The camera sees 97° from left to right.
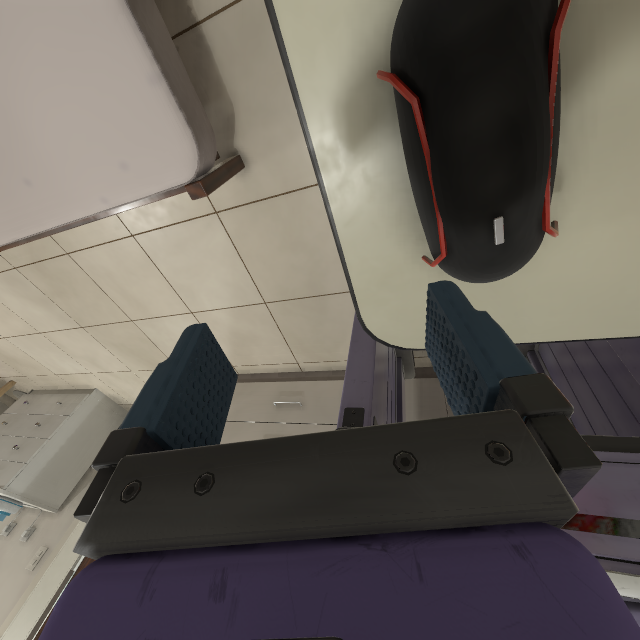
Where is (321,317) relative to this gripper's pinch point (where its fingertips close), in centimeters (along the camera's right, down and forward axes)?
(0.7, -2.0, 128.0)

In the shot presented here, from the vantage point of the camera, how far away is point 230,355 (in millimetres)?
1787

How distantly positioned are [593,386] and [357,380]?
0.609 metres

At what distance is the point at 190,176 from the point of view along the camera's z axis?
0.759 meters

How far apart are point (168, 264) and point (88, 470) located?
224.1 cm

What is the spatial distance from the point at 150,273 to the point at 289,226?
81.5 centimetres

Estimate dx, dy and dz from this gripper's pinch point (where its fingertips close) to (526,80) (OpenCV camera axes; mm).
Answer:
(98, -122, 4)

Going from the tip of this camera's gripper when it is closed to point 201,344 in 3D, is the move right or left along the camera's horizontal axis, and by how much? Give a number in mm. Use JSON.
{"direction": "left", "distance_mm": 50}

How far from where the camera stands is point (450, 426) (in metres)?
0.061

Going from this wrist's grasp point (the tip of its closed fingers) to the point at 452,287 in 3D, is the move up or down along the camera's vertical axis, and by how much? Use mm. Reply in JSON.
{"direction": "up", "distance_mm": 19}

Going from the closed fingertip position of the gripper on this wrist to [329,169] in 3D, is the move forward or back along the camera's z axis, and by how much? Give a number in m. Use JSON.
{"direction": "forward", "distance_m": 0.126}

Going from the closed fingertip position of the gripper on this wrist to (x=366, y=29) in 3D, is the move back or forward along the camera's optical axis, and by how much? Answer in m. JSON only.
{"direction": "forward", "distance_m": 0.062}

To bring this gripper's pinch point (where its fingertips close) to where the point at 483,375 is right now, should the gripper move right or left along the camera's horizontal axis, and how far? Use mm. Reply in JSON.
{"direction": "right", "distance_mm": 44}

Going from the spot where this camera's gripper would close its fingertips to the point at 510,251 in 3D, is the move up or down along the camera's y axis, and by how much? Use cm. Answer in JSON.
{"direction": "up", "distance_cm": 5.4}

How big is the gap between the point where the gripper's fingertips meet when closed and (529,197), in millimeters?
149

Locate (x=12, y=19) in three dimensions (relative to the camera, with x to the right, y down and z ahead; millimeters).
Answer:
(-646, -632, 596)

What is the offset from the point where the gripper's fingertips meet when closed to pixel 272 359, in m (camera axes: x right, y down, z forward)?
(-0.290, 0.234, 1.599)

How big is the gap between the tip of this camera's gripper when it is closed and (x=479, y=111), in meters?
0.137

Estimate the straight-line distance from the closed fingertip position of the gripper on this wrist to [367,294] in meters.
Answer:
0.224

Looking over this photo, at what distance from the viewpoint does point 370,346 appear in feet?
2.003
